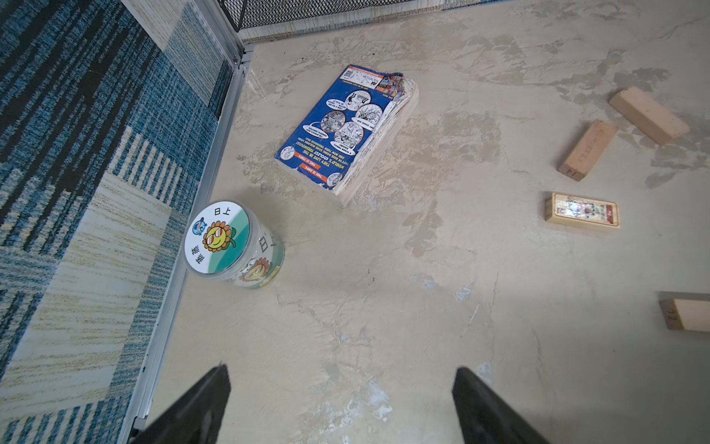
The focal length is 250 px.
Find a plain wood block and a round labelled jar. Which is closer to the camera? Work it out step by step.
Plain wood block: pixel (592, 144), depth ~ 29.1 cm
Round labelled jar: pixel (233, 248), depth ~ 25.4 cm
Comparison: 25.4 < 29.1
Answer: round labelled jar
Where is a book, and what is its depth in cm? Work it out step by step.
Pixel: (334, 148)
Edge pixels: (309, 182), (388, 73)
Span in pixels = sqrt((388 - 309)**2 + (182 - 73)**2) = 135 px
Physical span ~ 20.3 cm
Depth = focal length * physical span / span in pixels = 250 * 20.3 / 135 = 37.6 cm
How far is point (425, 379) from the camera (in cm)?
25.2
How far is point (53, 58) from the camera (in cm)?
27.4
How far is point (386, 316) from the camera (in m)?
0.282
